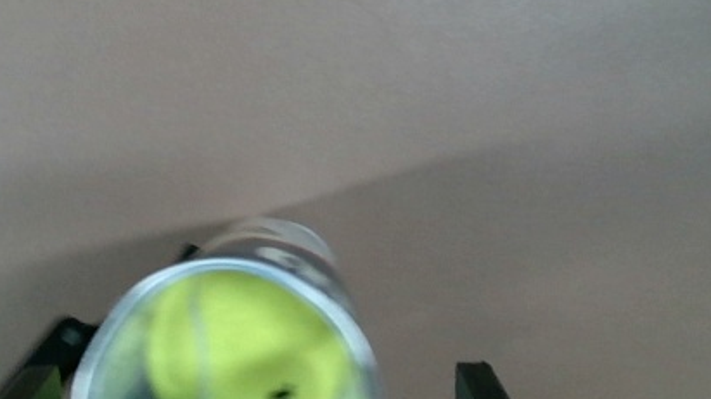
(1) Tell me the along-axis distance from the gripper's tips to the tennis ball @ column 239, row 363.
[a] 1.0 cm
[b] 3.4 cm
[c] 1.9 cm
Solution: [b]
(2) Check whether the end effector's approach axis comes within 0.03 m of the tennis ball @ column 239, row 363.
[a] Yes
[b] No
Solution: [a]
